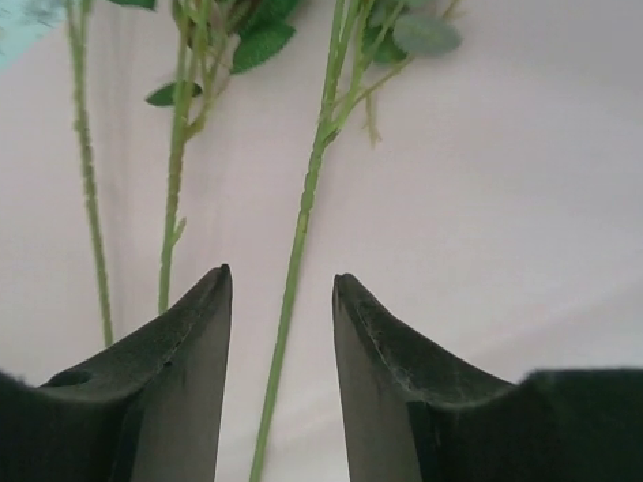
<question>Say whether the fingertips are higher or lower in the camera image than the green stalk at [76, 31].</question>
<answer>In the camera image, the fingertips appear lower than the green stalk at [76, 31].</answer>
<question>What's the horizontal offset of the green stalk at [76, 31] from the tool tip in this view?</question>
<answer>I'd say 11.5cm left.</answer>
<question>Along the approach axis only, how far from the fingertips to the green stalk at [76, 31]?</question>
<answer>Roughly 18.3cm ahead of the tips.</answer>
